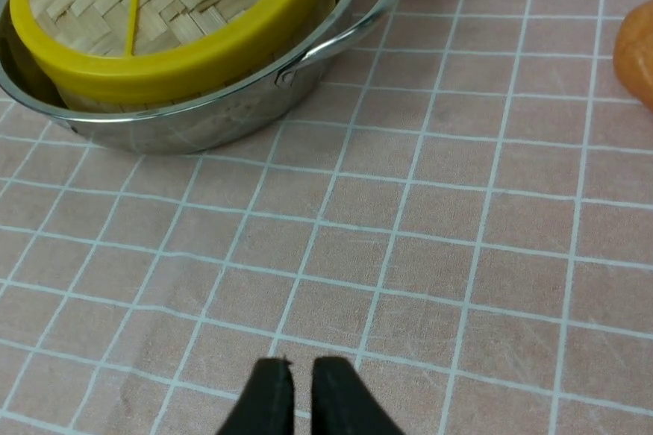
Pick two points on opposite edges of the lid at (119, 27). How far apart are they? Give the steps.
True size ~ 19.2 cm
Edges: (15, 27), (298, 27)
Apparent size = 298 - 15 = 283 px
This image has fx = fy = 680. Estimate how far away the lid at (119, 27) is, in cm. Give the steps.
Distance = focal length * true size / apparent size = 680 * 19.2 / 283 = 46.1 cm
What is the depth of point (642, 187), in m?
0.380
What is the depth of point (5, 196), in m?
0.494
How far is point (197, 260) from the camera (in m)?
0.421
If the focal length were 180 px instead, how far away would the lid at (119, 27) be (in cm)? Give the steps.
Distance = focal length * true size / apparent size = 180 * 19.2 / 283 = 12.2 cm
